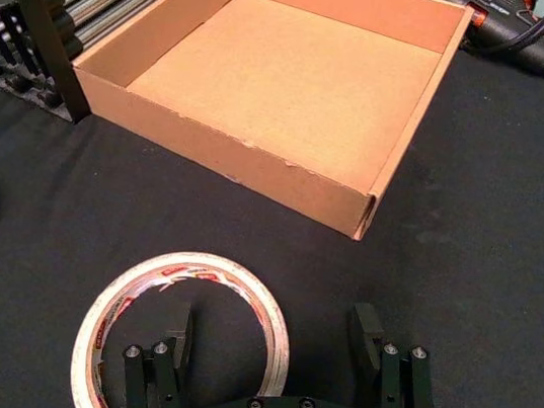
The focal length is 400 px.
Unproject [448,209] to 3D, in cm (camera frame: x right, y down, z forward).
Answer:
(10.1, 0.3, 23.1)

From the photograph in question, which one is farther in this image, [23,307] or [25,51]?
[25,51]

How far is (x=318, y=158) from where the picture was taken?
9.78 inches

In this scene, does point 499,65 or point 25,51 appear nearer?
point 25,51

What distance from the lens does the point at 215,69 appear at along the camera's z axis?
29.5 cm

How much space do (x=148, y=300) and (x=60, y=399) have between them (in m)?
0.05

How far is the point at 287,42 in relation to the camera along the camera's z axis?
1.046 feet

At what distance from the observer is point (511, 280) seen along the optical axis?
0.21 m

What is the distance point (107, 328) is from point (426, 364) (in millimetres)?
138

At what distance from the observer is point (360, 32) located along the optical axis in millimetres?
329

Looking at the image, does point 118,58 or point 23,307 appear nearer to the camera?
point 23,307

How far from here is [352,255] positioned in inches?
8.32

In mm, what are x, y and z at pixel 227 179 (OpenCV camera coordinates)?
(-27, -15, 238)

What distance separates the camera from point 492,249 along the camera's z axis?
0.22 metres

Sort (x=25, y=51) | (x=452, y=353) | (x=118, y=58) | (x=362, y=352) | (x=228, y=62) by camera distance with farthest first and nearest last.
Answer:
(x=228, y=62)
(x=118, y=58)
(x=25, y=51)
(x=452, y=353)
(x=362, y=352)

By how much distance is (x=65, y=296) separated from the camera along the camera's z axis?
0.634 ft

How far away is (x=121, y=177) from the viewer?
236mm

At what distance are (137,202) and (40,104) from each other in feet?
0.37

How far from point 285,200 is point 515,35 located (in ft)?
0.71

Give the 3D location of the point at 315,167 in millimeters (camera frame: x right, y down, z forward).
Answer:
(26, -22, 244)

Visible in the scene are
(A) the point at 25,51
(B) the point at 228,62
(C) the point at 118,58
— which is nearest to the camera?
(A) the point at 25,51

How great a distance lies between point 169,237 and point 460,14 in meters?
0.26

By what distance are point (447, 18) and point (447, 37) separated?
15mm
